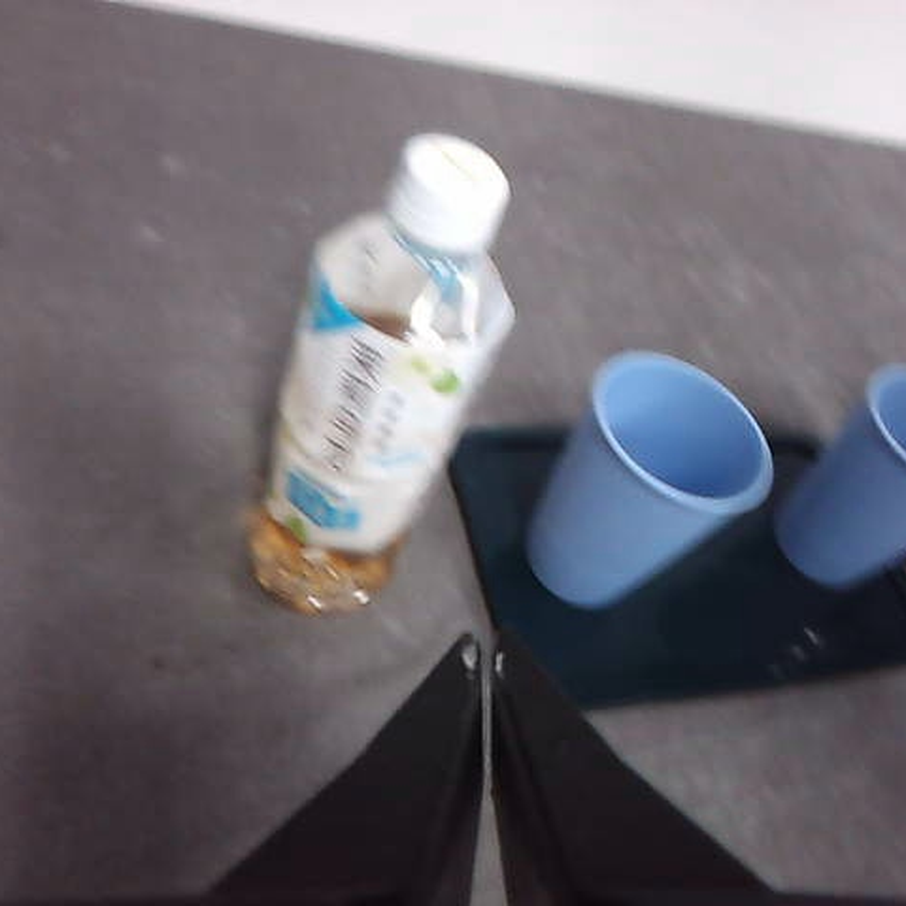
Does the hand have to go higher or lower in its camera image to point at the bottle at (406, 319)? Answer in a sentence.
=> To face the bottle at (406, 319) head-on, the arm should shift in its camera frame up.
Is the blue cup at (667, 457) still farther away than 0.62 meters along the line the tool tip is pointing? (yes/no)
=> no
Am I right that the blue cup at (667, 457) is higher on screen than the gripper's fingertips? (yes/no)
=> Yes.
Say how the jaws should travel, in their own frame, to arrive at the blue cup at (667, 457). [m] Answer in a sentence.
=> Move 0.085 meters to the right, 0.073 meters down and 0.277 meters forward.
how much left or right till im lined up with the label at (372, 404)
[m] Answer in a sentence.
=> The left-right offset of the label at (372, 404) with respect to the end effector is 0.036 meters to the left.
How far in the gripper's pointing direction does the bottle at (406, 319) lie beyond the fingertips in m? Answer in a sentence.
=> In the gripper's forward direction, the gap from the tips to the bottle at (406, 319) measures 0.145 meters.
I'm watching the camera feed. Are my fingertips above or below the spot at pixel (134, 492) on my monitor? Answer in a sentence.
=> In the picture, the fingertips are below the spot at pixel (134, 492).
